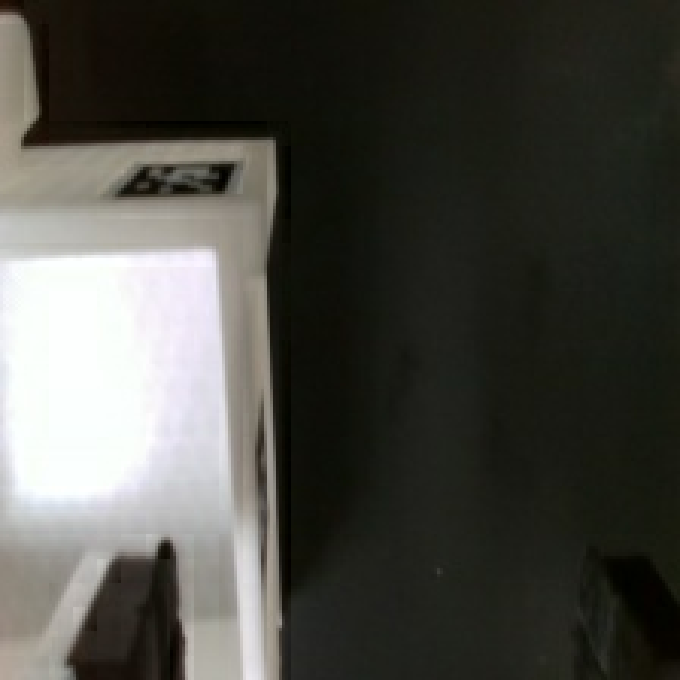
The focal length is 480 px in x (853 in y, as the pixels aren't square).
Q1. How far apart, point to point, are point (283, 104) and point (210, 229)?
a: 4 inches
b: 1 inch
c: 2 inches
d: 7 inches
A1. c: 2 inches

Q2. Estimate depth: point (192, 265).
a: 5 inches
b: 2 inches
A2. a: 5 inches

Q3. Point (16, 286) or point (210, 229), which one's closer?
a: point (210, 229)
b: point (16, 286)
A3. a: point (210, 229)

Q4. what is distance between point (16, 286) and point (408, 235)
a: 7 inches
b: 4 inches
A4. b: 4 inches

Q5. I'm trying to tell which is farther from the camera, point (283, 104) or point (575, 362).
a: point (575, 362)
b: point (283, 104)
A5. a: point (575, 362)

Q6. Tell me if point (132, 350) is nearer to the camera than 2.2 inches.
a: No
b: Yes
A6. a: No

Q7. depth of point (408, 235)
a: 5 inches
b: 3 inches
A7. a: 5 inches

